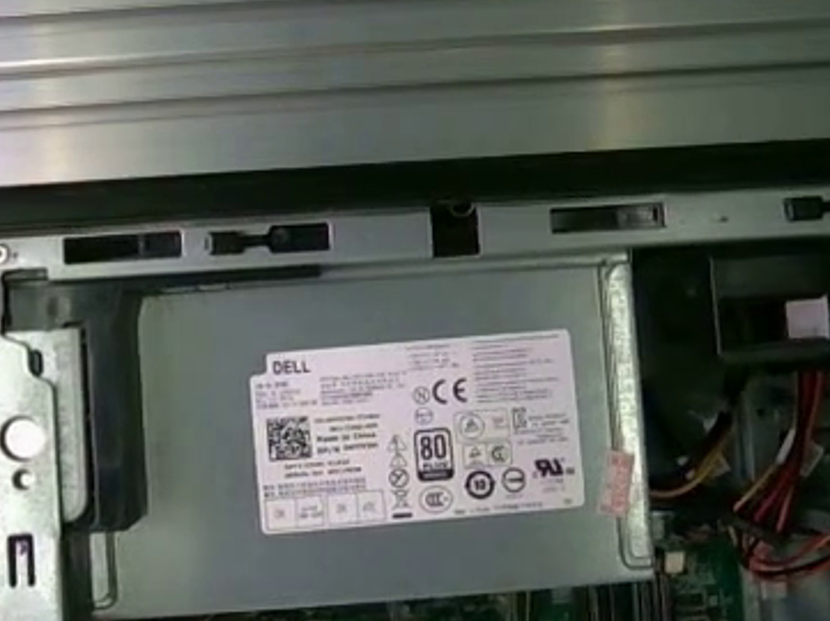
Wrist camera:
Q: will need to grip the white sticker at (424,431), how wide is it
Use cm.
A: Probably around 4.2 centimeters.
